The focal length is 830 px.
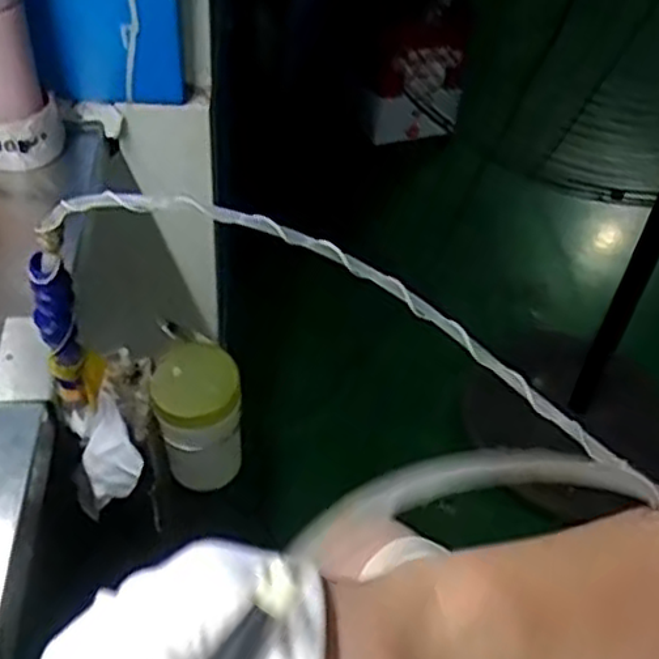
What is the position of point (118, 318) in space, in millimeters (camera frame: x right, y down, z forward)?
(-276, -15, 1097)

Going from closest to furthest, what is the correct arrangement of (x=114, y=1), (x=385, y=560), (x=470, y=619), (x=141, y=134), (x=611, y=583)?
(x=470, y=619) < (x=611, y=583) < (x=385, y=560) < (x=114, y=1) < (x=141, y=134)

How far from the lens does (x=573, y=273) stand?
212.6 centimetres

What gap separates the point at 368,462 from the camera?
151.1 centimetres

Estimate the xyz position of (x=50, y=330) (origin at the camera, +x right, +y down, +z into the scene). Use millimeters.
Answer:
(-195, 0, 588)

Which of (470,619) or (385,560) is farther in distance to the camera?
(385,560)

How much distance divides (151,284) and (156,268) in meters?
0.022

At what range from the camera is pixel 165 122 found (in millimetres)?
931

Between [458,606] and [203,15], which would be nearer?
[458,606]

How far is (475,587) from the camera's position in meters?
0.282

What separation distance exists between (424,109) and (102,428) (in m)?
1.651

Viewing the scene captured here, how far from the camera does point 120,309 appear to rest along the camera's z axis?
43.02 inches

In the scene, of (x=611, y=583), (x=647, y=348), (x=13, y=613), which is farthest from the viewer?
(x=647, y=348)

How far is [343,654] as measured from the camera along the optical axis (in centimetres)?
25.0

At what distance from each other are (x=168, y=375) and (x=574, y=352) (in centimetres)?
105.6

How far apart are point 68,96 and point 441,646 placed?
2.574 feet

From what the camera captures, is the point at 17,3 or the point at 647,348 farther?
the point at 647,348

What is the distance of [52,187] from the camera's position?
2.825 feet

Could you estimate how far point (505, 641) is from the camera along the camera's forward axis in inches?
11.12

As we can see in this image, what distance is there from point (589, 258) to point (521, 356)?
0.572m

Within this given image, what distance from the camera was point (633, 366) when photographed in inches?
61.47

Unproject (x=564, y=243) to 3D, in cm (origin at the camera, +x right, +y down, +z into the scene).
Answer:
(59.0, -21.5, 204.2)

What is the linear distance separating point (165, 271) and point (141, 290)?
0.130 feet
